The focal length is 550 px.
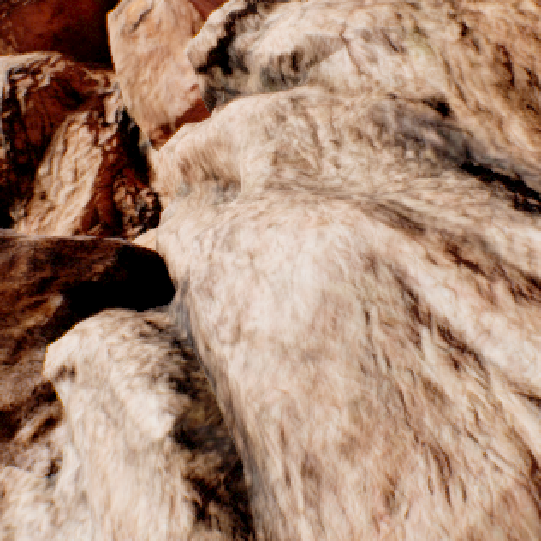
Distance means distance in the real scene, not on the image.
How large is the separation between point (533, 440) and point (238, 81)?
4654 mm

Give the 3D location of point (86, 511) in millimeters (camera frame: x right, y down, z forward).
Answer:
(-1047, 1311, 3374)

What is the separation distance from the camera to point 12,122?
116 ft

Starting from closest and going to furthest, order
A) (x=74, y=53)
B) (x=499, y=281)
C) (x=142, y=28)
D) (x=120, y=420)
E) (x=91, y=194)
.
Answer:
(x=499, y=281), (x=120, y=420), (x=142, y=28), (x=91, y=194), (x=74, y=53)

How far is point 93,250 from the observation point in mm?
5031

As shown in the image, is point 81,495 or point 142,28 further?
point 142,28

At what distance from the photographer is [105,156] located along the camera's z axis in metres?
34.0

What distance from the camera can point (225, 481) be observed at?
2.80m

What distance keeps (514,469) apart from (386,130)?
2073 mm

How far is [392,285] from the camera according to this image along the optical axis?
2.59 m

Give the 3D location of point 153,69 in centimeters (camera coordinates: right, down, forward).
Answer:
(-688, -1183, 3022)

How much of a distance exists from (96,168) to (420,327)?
34452 millimetres

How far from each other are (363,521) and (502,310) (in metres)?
1.01

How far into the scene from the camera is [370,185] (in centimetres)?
341

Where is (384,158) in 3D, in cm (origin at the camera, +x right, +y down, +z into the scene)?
(73, -74, 348)

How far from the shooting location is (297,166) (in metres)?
3.86

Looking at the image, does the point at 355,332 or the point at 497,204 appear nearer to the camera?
the point at 355,332

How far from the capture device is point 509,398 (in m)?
2.26

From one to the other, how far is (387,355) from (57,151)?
37.1 metres

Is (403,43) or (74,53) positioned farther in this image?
(74,53)

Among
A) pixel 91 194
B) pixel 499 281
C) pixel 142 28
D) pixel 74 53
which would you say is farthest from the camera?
pixel 74 53

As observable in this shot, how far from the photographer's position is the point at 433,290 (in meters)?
2.54

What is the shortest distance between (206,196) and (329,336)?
3232mm
